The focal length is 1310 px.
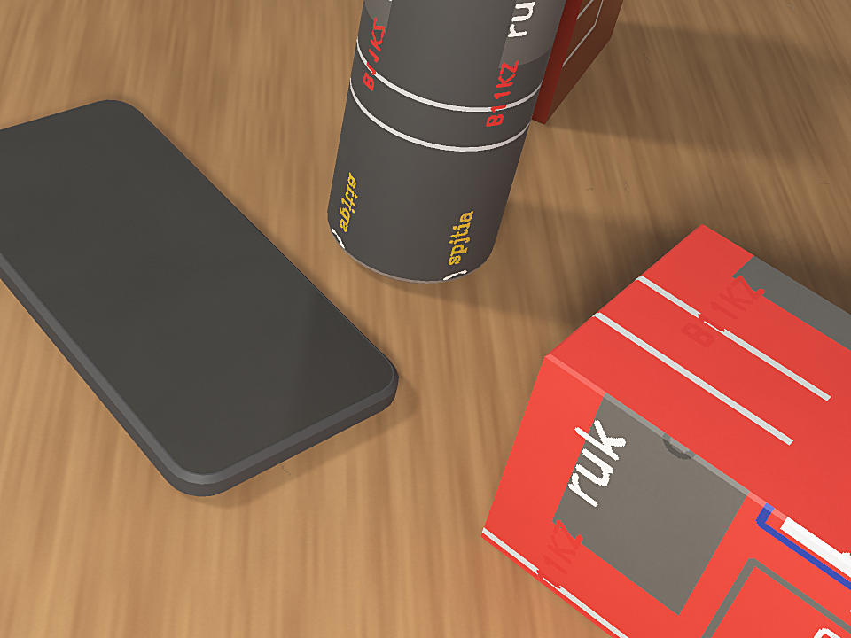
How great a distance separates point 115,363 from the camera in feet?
1.118

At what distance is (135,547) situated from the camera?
31.2 centimetres

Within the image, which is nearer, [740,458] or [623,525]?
[740,458]

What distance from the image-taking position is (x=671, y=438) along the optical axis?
275mm

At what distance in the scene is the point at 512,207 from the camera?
0.432 meters

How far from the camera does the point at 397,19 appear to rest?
33.7 centimetres

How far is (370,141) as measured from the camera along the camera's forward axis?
365 millimetres

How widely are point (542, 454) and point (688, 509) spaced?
3.8 centimetres

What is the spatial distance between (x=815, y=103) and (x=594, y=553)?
0.906 feet

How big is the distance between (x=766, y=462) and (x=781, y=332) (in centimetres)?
4.3

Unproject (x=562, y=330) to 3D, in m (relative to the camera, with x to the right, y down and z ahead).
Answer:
(0.041, 0.004, 0.394)

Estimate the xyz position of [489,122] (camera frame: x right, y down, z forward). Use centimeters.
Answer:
(1.7, -5.3, 35.4)

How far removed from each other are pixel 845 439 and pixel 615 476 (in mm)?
50

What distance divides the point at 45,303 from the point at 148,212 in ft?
0.157

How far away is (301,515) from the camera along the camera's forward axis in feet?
1.074

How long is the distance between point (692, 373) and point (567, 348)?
28 mm

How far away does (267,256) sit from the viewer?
0.381 meters

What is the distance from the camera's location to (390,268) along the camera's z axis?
0.388 metres

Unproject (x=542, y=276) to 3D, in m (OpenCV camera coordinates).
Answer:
(0.037, -0.013, 0.410)

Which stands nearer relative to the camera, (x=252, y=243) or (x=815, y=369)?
(x=815, y=369)

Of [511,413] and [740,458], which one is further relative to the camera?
[511,413]

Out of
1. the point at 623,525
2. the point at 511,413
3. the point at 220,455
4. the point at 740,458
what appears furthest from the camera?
the point at 511,413

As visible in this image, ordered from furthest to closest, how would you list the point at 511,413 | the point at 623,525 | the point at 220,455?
1. the point at 511,413
2. the point at 220,455
3. the point at 623,525
